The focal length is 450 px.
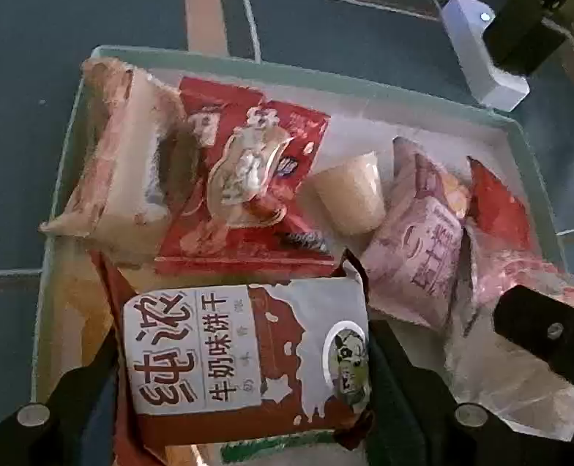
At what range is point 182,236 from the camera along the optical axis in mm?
179

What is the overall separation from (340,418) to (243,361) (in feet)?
0.087

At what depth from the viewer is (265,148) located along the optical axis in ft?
0.601

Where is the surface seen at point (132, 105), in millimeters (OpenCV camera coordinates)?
(-68, -56, 186)

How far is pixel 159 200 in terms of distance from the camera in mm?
179

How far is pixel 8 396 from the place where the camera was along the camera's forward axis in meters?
0.162

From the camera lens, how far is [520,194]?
0.295 metres

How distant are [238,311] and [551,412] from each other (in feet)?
0.414

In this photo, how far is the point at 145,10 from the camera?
0.270 meters

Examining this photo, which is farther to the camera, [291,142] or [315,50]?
[315,50]

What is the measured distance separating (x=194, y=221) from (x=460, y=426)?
133 millimetres

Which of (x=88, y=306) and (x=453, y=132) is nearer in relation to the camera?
(x=88, y=306)

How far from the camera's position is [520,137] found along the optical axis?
298mm

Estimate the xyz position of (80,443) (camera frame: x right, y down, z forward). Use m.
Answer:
(-0.035, 0.038, 0.067)

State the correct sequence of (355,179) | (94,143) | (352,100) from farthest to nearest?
(352,100)
(355,179)
(94,143)

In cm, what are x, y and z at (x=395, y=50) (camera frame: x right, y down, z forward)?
(9.0, -14.5, 33.4)

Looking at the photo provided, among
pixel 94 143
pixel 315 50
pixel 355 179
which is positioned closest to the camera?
pixel 94 143

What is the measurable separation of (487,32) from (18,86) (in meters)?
0.358

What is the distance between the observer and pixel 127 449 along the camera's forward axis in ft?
0.296

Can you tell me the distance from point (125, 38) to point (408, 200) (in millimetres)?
200

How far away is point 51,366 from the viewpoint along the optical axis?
15.5 cm

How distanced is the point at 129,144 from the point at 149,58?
76 mm
